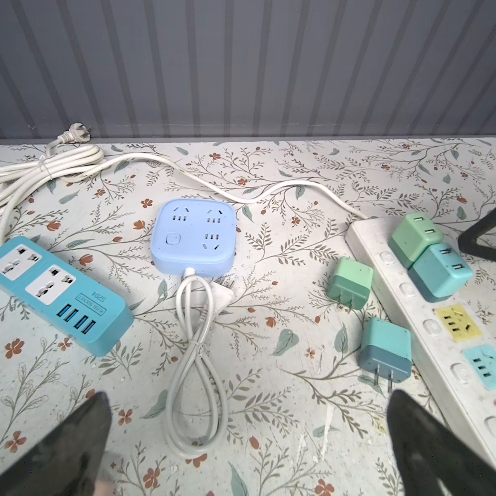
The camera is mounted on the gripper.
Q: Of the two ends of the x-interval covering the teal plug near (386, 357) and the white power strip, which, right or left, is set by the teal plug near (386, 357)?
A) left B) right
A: A
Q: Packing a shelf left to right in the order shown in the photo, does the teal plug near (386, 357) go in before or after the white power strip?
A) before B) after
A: A
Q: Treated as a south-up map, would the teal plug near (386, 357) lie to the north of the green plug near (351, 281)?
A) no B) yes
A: B
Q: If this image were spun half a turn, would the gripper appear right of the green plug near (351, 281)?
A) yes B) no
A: A
